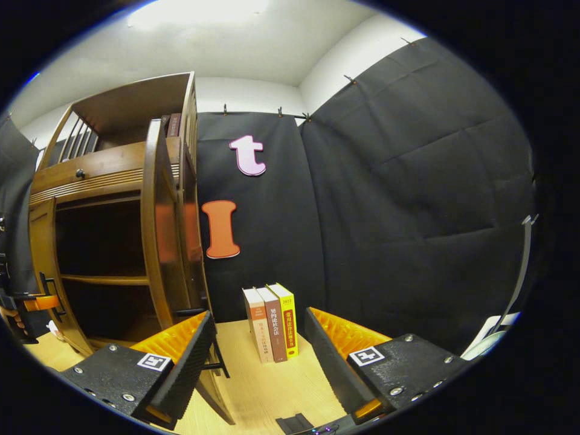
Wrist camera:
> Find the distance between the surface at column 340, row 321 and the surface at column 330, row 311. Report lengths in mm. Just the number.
1108
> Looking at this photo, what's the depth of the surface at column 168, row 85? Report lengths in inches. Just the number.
19.9
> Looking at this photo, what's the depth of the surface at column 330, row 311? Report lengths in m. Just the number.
1.040
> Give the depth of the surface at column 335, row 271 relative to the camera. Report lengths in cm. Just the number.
104.7
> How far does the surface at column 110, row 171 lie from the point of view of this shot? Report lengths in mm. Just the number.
304
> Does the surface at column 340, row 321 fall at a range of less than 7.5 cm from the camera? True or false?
false
